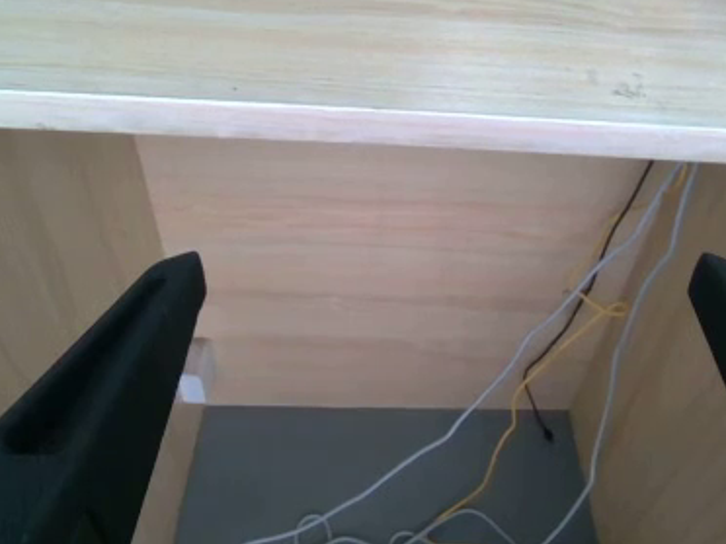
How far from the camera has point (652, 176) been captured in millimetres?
924

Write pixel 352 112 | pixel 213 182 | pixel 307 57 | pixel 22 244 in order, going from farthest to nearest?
pixel 213 182
pixel 22 244
pixel 307 57
pixel 352 112

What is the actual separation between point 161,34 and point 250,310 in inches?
33.22

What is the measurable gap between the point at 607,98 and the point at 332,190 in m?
0.68

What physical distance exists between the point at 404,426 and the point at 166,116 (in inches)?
43.62

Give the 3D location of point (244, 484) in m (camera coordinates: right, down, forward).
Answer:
(-0.217, 0.402, 1.227)

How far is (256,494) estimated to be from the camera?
121.2cm

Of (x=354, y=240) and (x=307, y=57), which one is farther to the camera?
(x=354, y=240)

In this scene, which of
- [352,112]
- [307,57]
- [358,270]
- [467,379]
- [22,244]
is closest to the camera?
[352,112]

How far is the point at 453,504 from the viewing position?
3.921 ft

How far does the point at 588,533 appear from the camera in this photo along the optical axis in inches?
45.63

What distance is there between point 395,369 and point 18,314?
0.75m

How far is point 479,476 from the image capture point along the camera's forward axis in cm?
123.0

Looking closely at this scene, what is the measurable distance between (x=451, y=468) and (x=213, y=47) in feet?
3.53

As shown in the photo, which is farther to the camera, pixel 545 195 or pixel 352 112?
pixel 545 195

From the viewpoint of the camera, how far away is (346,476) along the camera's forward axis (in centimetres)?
123.5

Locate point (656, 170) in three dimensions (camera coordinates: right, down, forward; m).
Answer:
(0.427, -0.146, 0.918)

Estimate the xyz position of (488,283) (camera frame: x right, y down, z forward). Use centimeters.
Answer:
(21.7, 2.1, 109.1)

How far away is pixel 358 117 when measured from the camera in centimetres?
27.3

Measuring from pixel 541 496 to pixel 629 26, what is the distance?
102.0cm

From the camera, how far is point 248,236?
102.8 cm

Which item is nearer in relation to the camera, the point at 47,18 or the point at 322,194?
the point at 47,18

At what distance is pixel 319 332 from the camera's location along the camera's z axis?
46.40 inches
